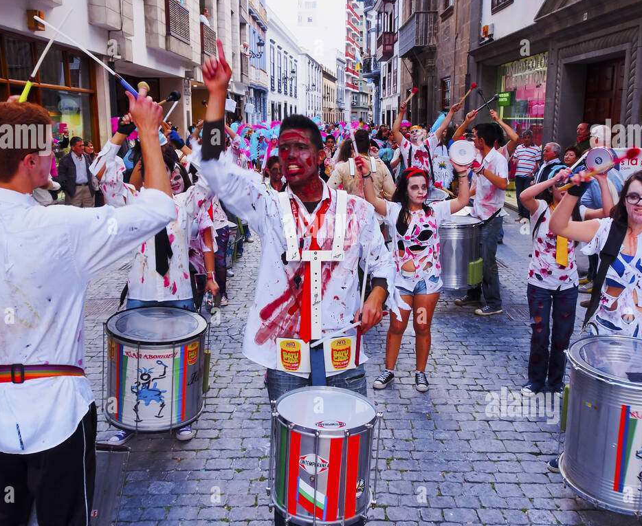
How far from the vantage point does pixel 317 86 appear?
7818 centimetres

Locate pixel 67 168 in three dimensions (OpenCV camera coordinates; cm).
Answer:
(-468, -174, 1115)

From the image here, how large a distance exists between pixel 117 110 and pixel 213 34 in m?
9.20

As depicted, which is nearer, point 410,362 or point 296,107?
point 410,362

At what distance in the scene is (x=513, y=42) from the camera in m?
15.3

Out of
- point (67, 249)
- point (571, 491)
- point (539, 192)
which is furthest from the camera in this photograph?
point (539, 192)

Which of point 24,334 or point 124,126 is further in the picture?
point 124,126

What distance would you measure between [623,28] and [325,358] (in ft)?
31.5

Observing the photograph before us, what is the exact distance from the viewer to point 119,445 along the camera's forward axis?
353 centimetres

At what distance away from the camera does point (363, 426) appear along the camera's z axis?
2.40 m

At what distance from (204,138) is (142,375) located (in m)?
1.66

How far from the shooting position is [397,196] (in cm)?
530

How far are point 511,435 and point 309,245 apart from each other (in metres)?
2.52

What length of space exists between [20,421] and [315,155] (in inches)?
64.3

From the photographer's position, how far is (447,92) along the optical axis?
23224 mm

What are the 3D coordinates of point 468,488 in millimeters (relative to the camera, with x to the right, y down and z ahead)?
(899, 1375, 3696)

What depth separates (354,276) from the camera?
287 cm

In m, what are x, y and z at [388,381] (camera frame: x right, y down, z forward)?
(0.59, 1.03, 5.25)

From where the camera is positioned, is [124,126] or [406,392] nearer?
[124,126]

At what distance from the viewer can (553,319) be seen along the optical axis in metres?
4.82

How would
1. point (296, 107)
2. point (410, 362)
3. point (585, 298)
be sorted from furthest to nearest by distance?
point (296, 107) > point (585, 298) > point (410, 362)

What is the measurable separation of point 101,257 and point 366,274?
1.46 metres

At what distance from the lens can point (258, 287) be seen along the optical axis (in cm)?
288
